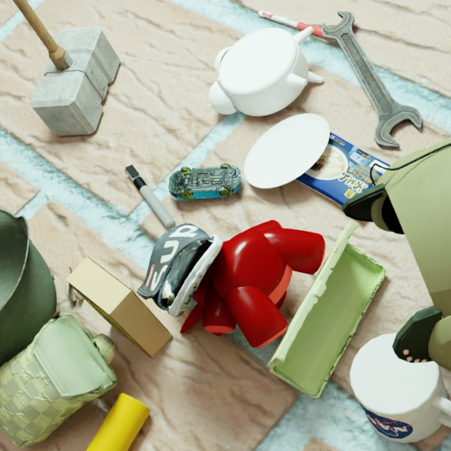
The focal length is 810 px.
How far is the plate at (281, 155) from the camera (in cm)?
111.3
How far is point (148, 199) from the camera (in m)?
1.160
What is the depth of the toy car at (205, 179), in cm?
113.5
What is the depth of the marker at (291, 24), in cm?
125.6
